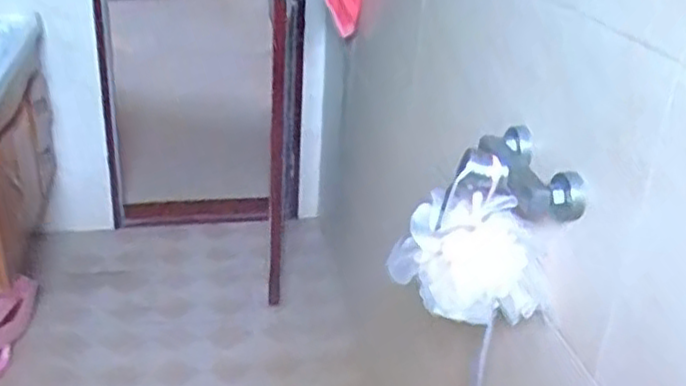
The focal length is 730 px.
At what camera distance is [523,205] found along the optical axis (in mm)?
922

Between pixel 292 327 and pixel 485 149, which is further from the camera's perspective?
pixel 292 327

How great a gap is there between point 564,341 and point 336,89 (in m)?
1.92

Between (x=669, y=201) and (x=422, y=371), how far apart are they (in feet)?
4.05

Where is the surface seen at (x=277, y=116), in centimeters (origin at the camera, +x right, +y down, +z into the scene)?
(-18.1, -21.1, 201.4)

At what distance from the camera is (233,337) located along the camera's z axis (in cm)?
209.7

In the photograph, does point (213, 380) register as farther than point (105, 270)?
No

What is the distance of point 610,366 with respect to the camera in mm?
886

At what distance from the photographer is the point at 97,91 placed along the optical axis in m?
2.64

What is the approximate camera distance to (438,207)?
99.1 centimetres

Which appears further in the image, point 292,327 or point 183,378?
point 292,327

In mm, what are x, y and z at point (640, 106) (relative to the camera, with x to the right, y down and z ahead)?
(326, -95, 802)

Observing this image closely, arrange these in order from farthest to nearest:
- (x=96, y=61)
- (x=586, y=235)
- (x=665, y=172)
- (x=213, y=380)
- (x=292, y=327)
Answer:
(x=96, y=61), (x=292, y=327), (x=213, y=380), (x=586, y=235), (x=665, y=172)

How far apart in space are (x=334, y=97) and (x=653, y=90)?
81.47 inches

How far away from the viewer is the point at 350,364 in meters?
2.00

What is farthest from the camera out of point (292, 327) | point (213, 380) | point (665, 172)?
point (292, 327)

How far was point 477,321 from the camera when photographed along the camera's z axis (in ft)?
3.35

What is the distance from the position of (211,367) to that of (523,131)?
1252 millimetres

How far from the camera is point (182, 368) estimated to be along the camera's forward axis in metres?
1.98

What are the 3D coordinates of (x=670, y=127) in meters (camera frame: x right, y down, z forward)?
(0.339, -0.068, 0.757)

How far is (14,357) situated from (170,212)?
0.75 metres

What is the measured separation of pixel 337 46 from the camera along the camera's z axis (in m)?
2.61

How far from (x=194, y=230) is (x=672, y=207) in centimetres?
192.7
